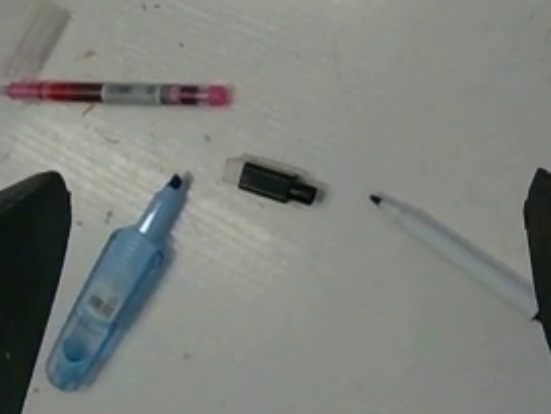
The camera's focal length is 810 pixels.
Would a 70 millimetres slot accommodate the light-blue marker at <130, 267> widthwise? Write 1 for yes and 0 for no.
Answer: 1
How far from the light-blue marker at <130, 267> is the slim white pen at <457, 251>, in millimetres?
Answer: 148 millimetres
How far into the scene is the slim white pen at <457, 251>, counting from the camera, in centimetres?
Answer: 34.3 centimetres
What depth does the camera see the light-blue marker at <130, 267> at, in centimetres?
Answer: 36.8 centimetres
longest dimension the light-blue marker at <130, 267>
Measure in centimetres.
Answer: 11.7 centimetres
